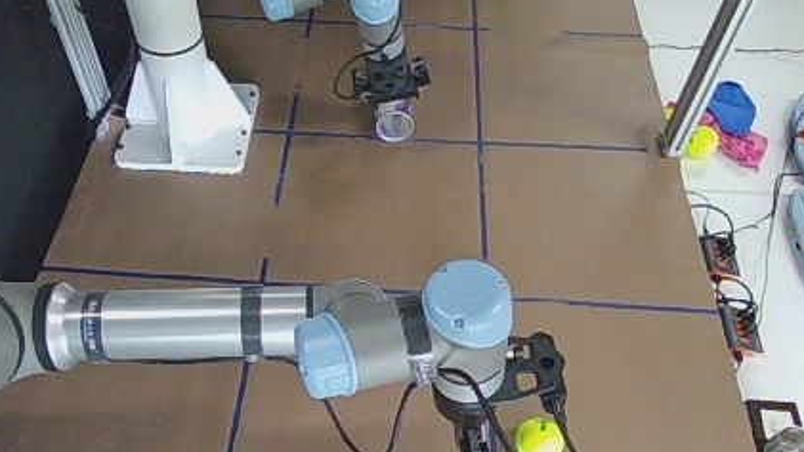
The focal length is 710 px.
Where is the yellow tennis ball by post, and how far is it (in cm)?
(703, 140), 154.4 cm
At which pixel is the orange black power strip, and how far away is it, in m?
(740, 319), 1.286 m
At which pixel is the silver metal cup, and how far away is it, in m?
(787, 449), 1.080 m
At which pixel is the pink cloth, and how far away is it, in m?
(749, 149), 1.571 m
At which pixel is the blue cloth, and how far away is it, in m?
(732, 107), 1.658 m
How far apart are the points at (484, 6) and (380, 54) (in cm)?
65.2
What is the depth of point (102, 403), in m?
1.118
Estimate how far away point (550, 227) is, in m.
1.328
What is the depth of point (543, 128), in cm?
149.6
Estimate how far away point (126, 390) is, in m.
1.130
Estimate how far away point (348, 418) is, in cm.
109.8
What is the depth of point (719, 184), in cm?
154.0
